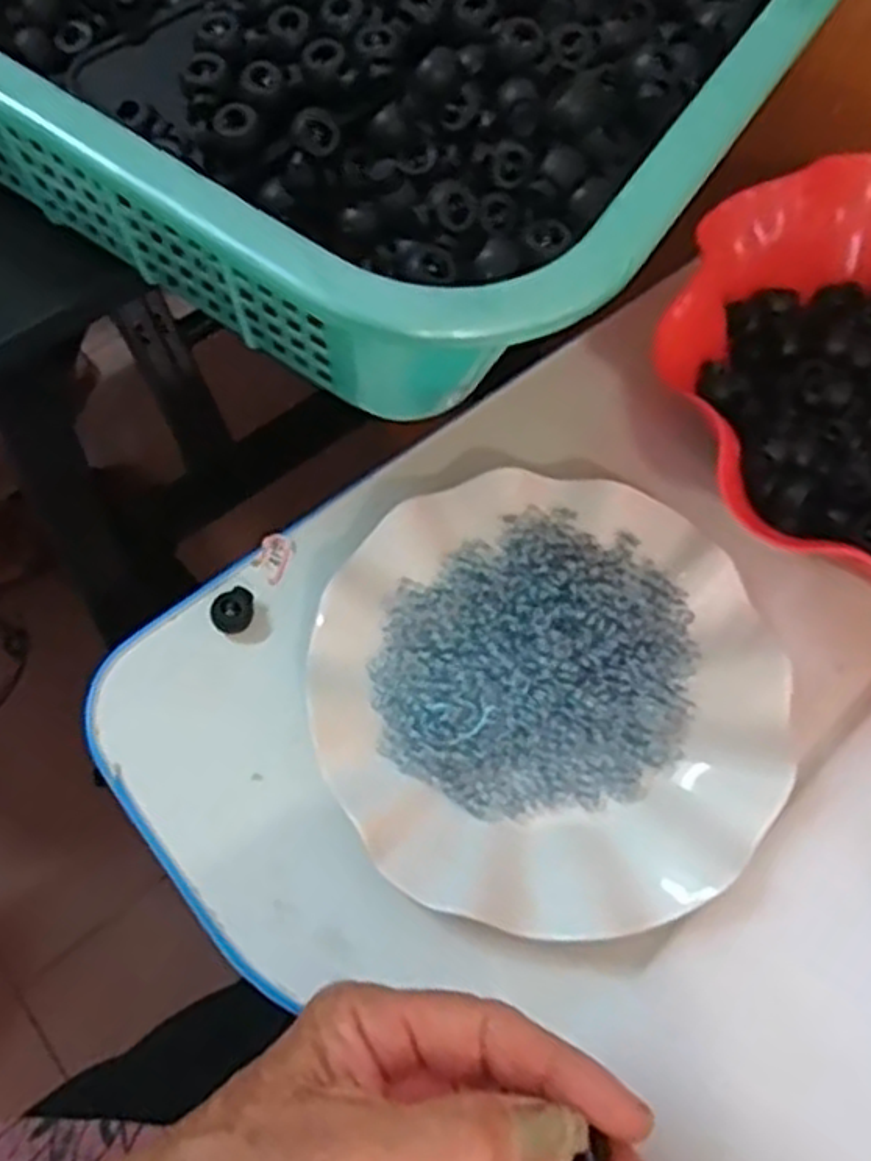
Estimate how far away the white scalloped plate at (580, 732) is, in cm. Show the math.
Edges: (306, 704), (791, 704)
True size ≈ 19.3 cm
Apparent size = 791 - 306 = 485 px
Focal length ≈ 970 px
Distance from the camera = focal length * true size / apparent size = 970 * 19.3 / 485 = 38.6 cm
